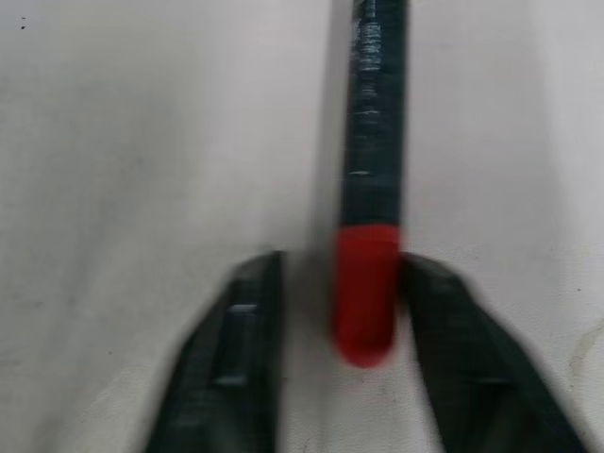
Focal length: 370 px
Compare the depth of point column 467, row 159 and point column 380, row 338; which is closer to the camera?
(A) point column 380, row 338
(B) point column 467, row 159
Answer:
(A) point column 380, row 338
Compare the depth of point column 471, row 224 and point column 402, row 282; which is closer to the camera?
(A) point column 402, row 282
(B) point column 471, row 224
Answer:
(A) point column 402, row 282
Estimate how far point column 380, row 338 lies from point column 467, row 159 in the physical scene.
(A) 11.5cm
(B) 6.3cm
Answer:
(B) 6.3cm
